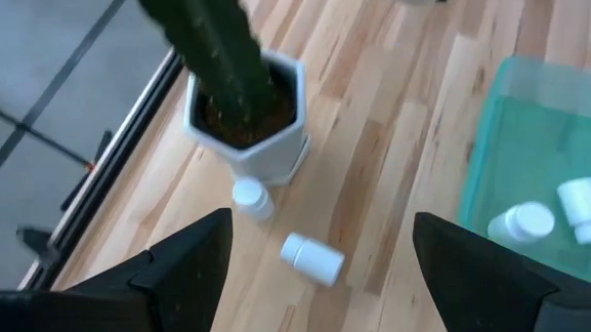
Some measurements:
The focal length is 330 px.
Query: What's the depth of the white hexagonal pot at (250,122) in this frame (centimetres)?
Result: Roughly 35.0 cm from the viewpoint.
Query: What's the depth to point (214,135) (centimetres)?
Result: 36.5 cm, roughly.
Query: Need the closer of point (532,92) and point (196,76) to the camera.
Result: It looks like point (196,76) is nearer.
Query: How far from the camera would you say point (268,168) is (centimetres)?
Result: It's about 39.6 cm away.
